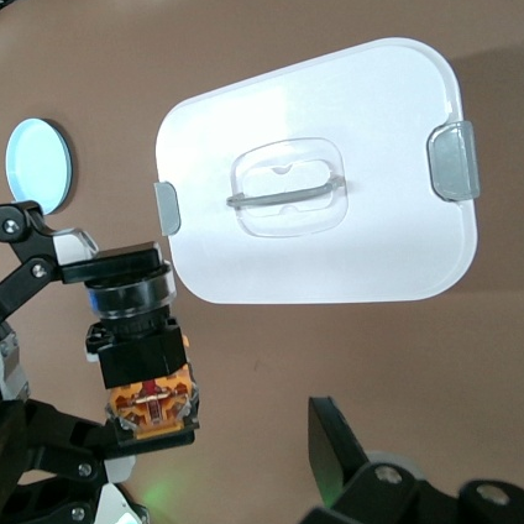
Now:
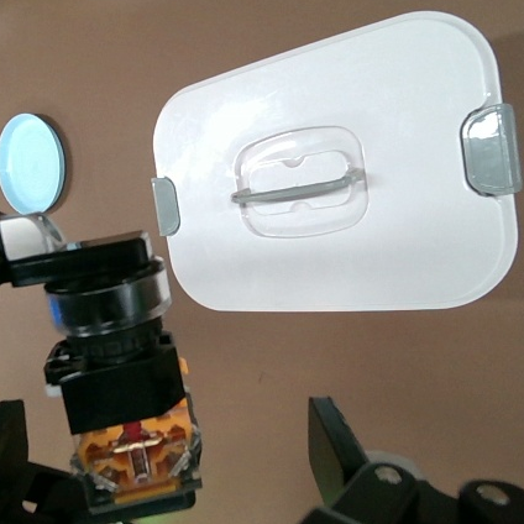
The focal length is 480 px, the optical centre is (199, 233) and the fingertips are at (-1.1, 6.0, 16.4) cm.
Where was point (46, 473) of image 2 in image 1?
[82, 423]
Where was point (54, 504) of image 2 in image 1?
[92, 442]
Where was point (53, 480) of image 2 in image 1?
[89, 427]
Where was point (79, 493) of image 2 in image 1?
[111, 432]
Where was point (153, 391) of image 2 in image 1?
[164, 358]
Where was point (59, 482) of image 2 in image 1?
[94, 428]
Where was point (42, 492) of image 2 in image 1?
[81, 434]
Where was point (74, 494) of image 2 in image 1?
[106, 434]
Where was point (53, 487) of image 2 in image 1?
[89, 433]
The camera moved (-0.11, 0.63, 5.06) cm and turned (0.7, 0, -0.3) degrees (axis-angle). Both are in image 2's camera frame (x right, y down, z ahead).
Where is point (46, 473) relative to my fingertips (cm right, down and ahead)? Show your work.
Same point in image 1: (82, 423)
Lens distortion: small
With the camera's turn undone = (82, 423) rotated by (-0.7, 0, 0.3) degrees = (80, 429)
Disparity in y = 429 − 473 = -44 px
Pixels from centre = 429 − 233 = 196 px
Depth = (focal length × move down − pixels from centre × move ahead) ÷ disparity = (480 × 0.63 − 196 × 5.06) ÷ (-44) = (302.4 − 991.76) ÷ (-44) = -689.36 ÷ (-44) = 15.7 cm
Right of the camera ≈ -5.1 cm
Down from the camera ≈ 8.0 cm
Offset = (right, down, depth) − fingertips = (-5.1, 8.0, 15.7) − (-1.1, 6.0, 16.4) = (-4.0, 2.0, -0.7) cm
Between the fingers? no
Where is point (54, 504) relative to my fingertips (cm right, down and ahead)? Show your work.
Same point in image 1: (92, 442)
Lens distortion: small
With the camera's turn undone = (92, 442) rotated by (-0.7, 0, 0.3) degrees = (90, 448)
Disparity in y = 448 − 504 = -56 px
Pixels from centre = 448 − 233 = 215 px
Depth = (focal length × move down − pixels from centre × move ahead) ÷ disparity = (480 × 0.63 − 215 × 5.06) ÷ (-56) = (302.4 − 1087.9) ÷ (-56) = -785.5 ÷ (-56) = 14.0 cm
Right of the camera = (x − centre x) × depth ÷ focal length = (54 − 199) × 14.0 ÷ 480 = -4.2 cm
Down from the camera = (y − centre y) × depth ÷ focal length = (504 − 233) × 14.0 ÷ 480 = 7.9 cm
Offset = (right, down, depth) − fingertips = (-4.2, 7.9, 14.0) − (-1.1, 6.0, 16.4) = (-3.1, 1.9, -2.4) cm
Between the fingers? maybe
